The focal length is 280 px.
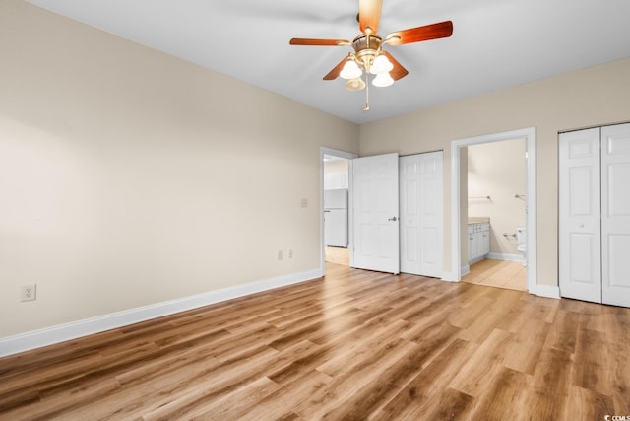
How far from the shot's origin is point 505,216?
611 cm

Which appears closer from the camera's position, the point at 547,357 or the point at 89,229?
the point at 547,357

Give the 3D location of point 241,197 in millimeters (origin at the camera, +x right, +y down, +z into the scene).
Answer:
(-941, -164, 3596)

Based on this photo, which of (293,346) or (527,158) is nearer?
(293,346)

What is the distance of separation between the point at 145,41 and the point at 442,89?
3.56 m

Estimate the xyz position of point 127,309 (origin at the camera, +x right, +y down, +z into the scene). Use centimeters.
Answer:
(-178, 94, 267)

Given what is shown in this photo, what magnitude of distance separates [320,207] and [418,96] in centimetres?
220

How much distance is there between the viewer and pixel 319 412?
1.49 meters

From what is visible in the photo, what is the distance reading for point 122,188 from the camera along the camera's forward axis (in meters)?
2.65

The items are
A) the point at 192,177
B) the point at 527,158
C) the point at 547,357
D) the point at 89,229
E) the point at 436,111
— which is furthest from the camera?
the point at 436,111

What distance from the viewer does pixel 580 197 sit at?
333cm

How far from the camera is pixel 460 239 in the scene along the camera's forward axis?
4309 mm

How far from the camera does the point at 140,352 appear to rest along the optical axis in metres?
2.16

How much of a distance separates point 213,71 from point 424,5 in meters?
2.35

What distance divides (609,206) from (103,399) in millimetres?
4933

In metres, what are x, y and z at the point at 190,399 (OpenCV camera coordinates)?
(-0.71, 1.08, 1.61)

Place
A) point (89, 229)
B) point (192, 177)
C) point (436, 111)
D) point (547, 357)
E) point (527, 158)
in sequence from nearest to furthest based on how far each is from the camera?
1. point (547, 357)
2. point (89, 229)
3. point (192, 177)
4. point (527, 158)
5. point (436, 111)

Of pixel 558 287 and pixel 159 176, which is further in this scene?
pixel 558 287

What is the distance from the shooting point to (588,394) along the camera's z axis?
163 centimetres

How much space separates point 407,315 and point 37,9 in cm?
421

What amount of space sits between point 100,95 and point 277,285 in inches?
114

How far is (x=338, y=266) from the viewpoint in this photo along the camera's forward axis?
214 inches

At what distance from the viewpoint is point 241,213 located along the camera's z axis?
11.8 feet
